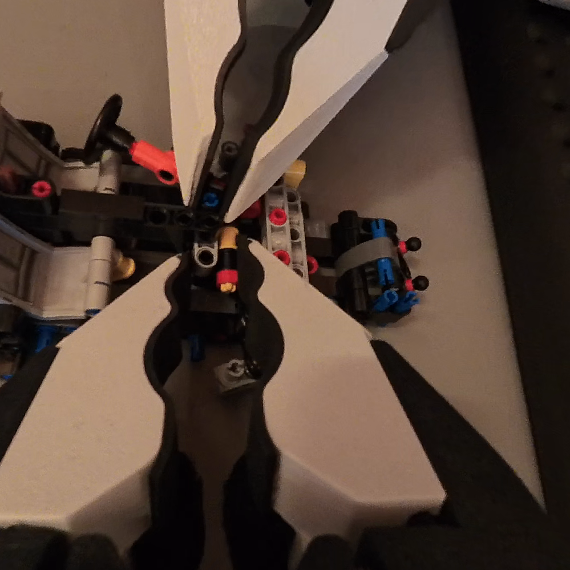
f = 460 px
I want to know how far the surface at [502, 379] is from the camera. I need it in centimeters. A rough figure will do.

19 cm

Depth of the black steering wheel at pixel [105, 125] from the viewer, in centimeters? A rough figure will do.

14 cm

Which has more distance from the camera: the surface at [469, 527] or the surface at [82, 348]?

The surface at [82, 348]

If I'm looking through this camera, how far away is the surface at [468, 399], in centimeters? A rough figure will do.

18 cm

